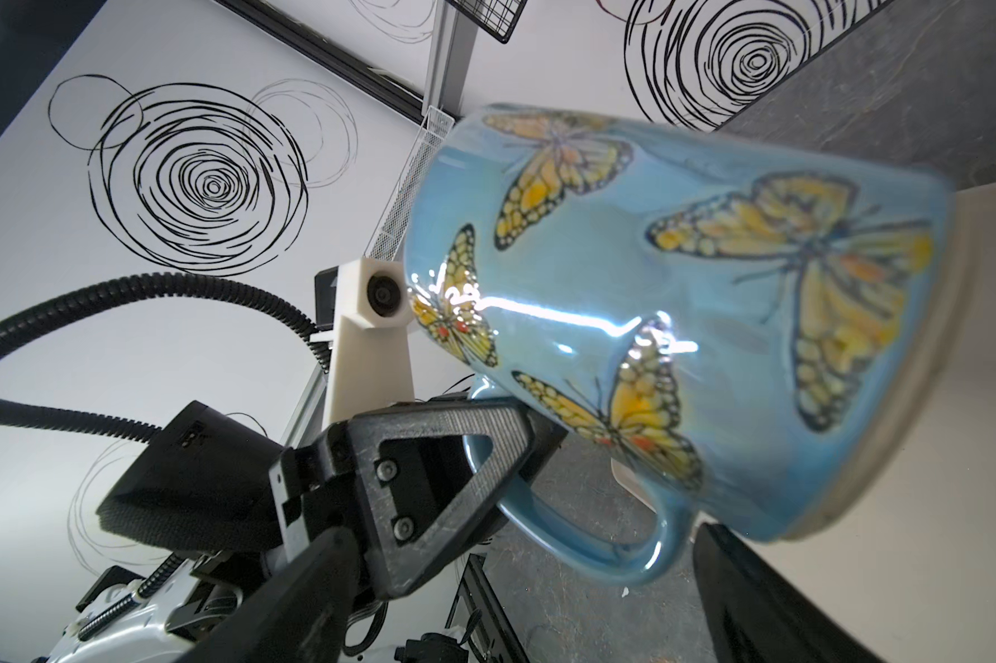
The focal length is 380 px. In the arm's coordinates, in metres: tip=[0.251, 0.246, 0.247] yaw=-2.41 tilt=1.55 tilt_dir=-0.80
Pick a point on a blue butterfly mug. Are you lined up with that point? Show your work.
Blue butterfly mug: at (709, 293)
Going straight down, the gripper lands: below the picture
Offset right in the picture ≈ 0.071 m
Offset up in the picture ≈ 0.003 m
Picture right, in the arm's axes = (cos(yaw), sin(yaw)) = (cos(-2.41), sin(-2.41)) = (-0.744, -0.668)
Picture up, in the arm's axes = (-sin(yaw), cos(yaw)) = (0.668, -0.744)
Move = offset right × picture right + offset up × picture up = 0.071 × (-0.744, -0.668) + 0.003 × (0.668, -0.744) = (-0.051, -0.050) m
Target = tip + move = (0.251, 0.246) + (-0.051, -0.050) = (0.200, 0.196) m
Length of the move = √((-0.051)² + (-0.050)²) = 0.071 m
Lined up (within 0.02 m)? 0.071 ≥ 0.02, so no
